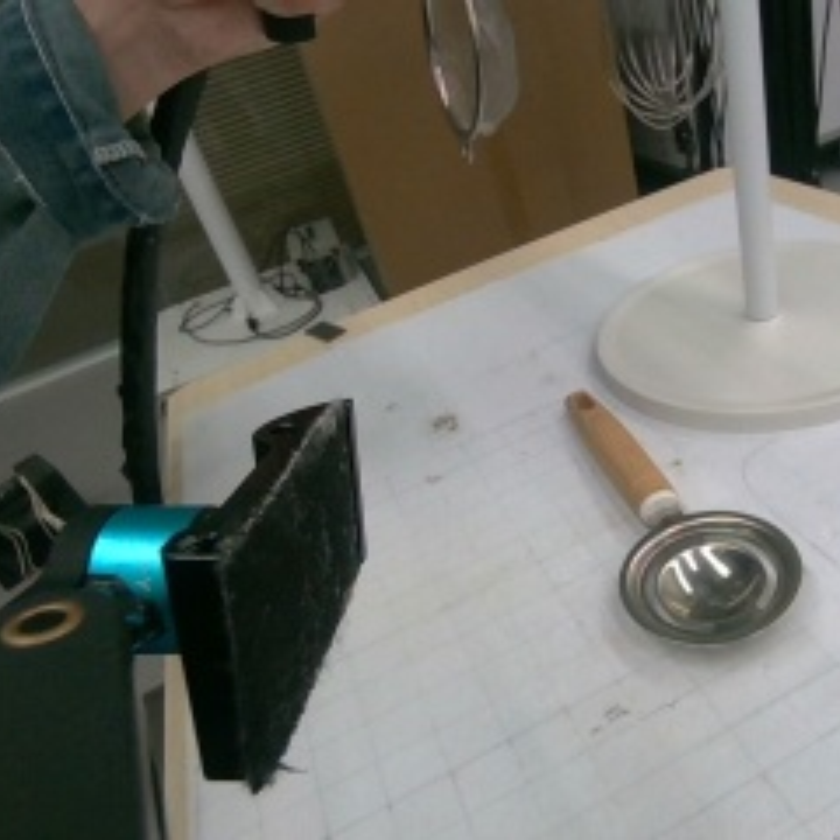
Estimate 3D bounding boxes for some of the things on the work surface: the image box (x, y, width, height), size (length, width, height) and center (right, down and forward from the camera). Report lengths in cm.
1. metal ladle with wooden handle: [567, 392, 235, 252], [16.5, 6.8, 2.0], [9.9, 4.4, 34.3] cm

